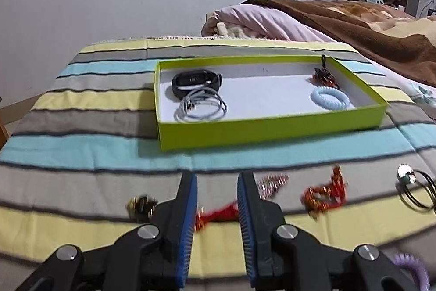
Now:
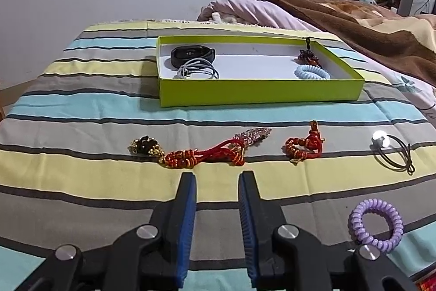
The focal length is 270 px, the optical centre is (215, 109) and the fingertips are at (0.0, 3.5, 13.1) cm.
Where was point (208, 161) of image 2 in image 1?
[216, 221]
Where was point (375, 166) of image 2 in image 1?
[401, 209]
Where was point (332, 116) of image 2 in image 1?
[354, 151]
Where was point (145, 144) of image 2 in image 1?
[144, 206]
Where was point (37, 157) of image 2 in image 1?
[27, 217]
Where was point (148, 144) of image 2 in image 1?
[147, 206]
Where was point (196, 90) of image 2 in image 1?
[201, 132]
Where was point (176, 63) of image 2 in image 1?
[178, 93]
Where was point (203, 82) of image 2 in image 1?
[209, 122]
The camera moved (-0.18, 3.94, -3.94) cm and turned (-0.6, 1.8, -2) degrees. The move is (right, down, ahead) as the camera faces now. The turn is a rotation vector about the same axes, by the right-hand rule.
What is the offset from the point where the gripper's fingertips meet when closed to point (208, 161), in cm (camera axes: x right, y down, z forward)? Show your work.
Match in image 1: (216, 221)
Lens distortion: too large to triangulate
Estimated depth: about 23.7 cm
Right of the camera = (x - centre x) * depth / focal length = (208 - 215) * 23.7 / 270 = -0.6 cm
Down from the camera = (y - centre y) * depth / focal length = (161 - 109) * 23.7 / 270 = 4.6 cm
From the fingertips = (right, down, depth) - fingertips = (-0.6, 4.6, 23.7) - (0.0, 3.5, 13.1) = (-0.6, 1.1, 10.6) cm
Between the fingers? no
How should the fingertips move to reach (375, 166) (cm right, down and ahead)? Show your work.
Match in image 1: (401, 209)
Lens distortion: too large to triangulate
Estimated depth: about 24.4 cm
Right of the camera: about 16.8 cm
Down from the camera: about 5.9 cm
From the fingertips = (right, down, depth) - fingertips = (16.8, 5.9, 24.4) - (0.0, 3.5, 13.1) = (16.8, 2.4, 11.3) cm
Between the fingers? no
